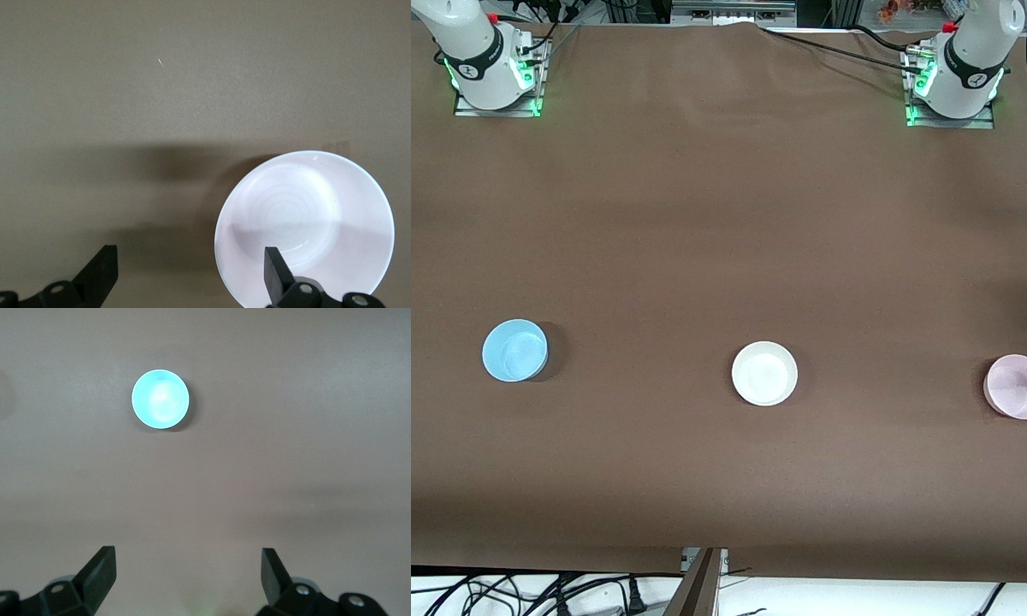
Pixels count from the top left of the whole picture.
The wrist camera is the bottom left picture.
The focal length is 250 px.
For a 230 mm opening, is the blue bowl @ <161, 397> narrow enough? Answer in JSON.
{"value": true}

